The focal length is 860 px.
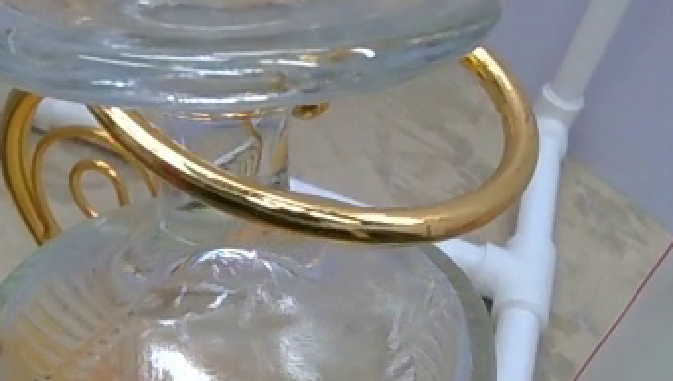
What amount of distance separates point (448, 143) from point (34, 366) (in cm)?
59.7

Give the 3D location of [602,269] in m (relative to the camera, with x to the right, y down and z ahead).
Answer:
(0.183, 0.056, 0.610)

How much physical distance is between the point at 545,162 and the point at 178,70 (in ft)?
1.908

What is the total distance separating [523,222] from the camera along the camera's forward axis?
589 millimetres

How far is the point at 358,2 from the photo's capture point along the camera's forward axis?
9.7 centimetres

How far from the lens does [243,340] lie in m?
0.098

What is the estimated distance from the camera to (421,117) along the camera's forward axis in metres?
0.697

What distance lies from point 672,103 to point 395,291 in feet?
1.903

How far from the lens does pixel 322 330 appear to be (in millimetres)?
101

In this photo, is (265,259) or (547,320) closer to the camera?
(265,259)

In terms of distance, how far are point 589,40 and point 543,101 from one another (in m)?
0.057

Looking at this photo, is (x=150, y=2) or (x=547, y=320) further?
(x=547, y=320)

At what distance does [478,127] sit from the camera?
0.705 m

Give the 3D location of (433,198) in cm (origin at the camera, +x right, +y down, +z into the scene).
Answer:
(6.7, 0.7, 62.5)

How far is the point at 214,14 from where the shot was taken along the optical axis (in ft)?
0.308

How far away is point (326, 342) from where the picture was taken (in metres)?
0.100

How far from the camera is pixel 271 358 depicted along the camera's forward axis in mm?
98

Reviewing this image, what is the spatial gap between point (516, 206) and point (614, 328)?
13.39 inches

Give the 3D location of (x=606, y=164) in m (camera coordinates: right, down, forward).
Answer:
(0.206, -0.018, 0.685)
